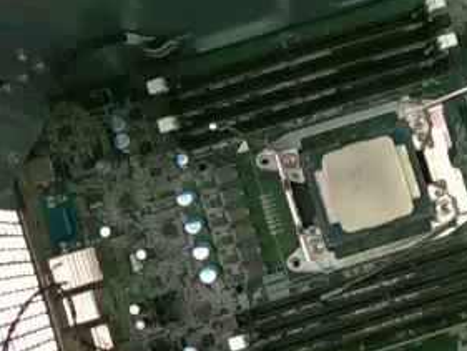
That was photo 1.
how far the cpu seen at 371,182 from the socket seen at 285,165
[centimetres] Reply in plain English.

The straight-line distance between the cpu seen at 371,182 and the socket seen at 285,165 is 4.7 cm.

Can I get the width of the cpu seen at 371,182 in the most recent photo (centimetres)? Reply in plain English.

The span of the cpu seen at 371,182 in the most recent photo from edge to edge is 4.7 cm.

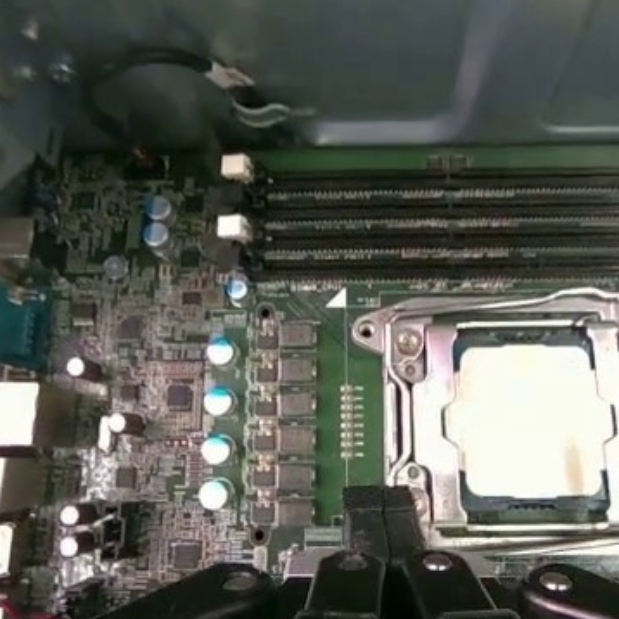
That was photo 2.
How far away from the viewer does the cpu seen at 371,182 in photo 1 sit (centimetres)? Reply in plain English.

Along the camera's viewing axis, the cpu seen at 371,182 in photo 1 is 35.6 cm out.

